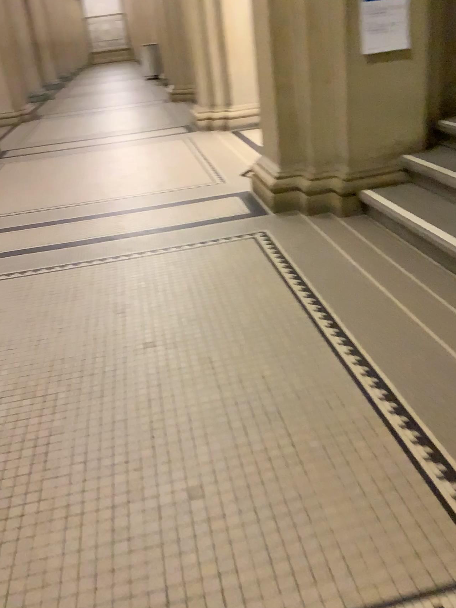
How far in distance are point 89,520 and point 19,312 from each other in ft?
5.31

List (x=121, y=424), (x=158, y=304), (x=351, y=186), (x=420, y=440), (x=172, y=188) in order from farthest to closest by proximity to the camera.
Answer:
1. (x=172, y=188)
2. (x=351, y=186)
3. (x=158, y=304)
4. (x=121, y=424)
5. (x=420, y=440)

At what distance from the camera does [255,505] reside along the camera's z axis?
1595 millimetres

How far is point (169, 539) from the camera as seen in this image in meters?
1.52

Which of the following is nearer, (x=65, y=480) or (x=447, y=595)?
(x=447, y=595)

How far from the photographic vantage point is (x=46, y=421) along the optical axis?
2049 millimetres

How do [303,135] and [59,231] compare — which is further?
[59,231]

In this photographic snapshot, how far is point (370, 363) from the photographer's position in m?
2.16

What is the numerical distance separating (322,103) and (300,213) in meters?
0.73

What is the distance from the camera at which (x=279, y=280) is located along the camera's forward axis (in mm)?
2970

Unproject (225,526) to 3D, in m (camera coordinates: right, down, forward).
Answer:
(-0.01, 0.60, 1.54)

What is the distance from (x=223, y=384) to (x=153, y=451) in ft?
1.38

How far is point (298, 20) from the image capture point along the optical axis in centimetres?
354

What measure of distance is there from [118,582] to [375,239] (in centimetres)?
248

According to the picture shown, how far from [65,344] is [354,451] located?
1427 mm

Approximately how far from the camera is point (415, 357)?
2169 millimetres

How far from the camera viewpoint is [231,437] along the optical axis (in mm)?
1866

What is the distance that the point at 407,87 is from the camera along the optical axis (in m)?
3.46

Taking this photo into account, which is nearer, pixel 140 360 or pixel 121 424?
pixel 121 424

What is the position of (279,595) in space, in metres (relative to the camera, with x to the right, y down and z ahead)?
(0.12, 0.68, 1.33)

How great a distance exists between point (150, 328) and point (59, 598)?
4.55 feet

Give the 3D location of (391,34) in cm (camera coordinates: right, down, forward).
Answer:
(97, -160, 332)

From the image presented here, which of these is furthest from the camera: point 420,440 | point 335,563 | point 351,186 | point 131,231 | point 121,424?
point 131,231
